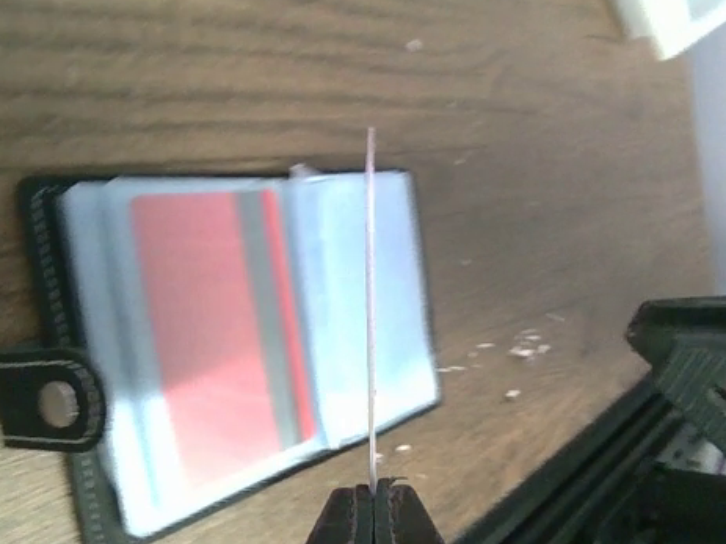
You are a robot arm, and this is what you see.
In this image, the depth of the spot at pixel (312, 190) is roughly 21.7 centimeters.
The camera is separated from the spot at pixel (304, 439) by 20.6 centimeters.
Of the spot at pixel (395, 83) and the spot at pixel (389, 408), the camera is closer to the spot at pixel (389, 408).
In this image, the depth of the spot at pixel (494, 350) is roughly 31.2 centimeters.
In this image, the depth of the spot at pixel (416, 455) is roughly 26.2 centimeters.
